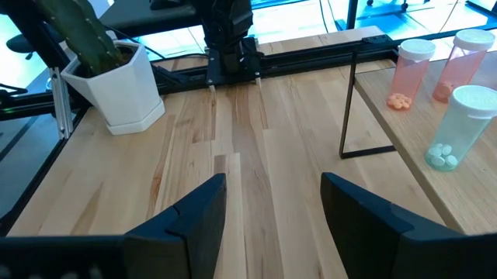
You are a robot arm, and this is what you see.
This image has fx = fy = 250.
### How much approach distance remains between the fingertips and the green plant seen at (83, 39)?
about 32.4 centimeters

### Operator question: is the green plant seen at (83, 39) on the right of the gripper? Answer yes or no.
no

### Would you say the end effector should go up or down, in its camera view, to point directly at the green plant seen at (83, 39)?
up

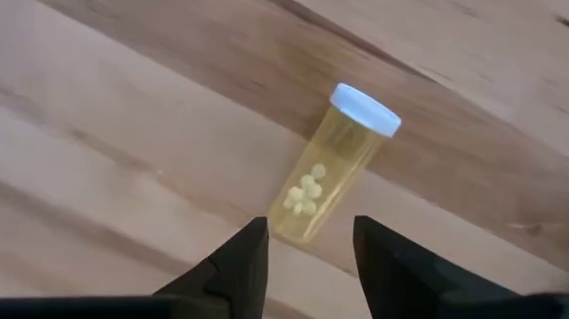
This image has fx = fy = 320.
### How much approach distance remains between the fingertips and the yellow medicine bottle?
about 3.8 centimeters

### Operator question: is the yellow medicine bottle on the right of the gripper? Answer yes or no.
yes

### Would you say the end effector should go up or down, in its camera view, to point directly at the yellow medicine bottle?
up

